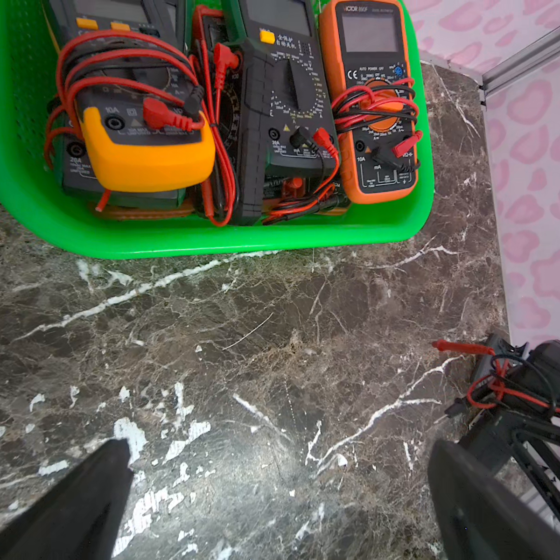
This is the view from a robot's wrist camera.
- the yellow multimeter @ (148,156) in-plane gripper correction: left 6.6 cm and up 6.8 cm
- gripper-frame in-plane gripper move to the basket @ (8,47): left 15.7 cm and up 11.8 cm
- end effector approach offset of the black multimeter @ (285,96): 23.6 cm
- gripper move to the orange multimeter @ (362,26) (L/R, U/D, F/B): right 7.7 cm, up 15.2 cm and forward 29.3 cm
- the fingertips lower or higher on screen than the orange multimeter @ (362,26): lower
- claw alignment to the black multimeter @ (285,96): right 0.5 cm and up 9.7 cm
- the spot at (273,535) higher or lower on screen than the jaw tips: lower
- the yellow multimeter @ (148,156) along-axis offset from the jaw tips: 10.4 cm
